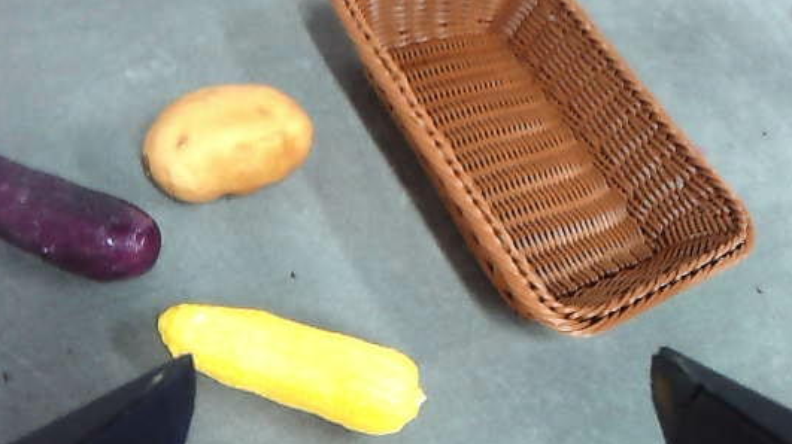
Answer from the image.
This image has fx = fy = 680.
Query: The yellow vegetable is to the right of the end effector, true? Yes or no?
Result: No
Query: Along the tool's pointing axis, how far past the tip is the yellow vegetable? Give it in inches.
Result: Approximately 6.5 inches
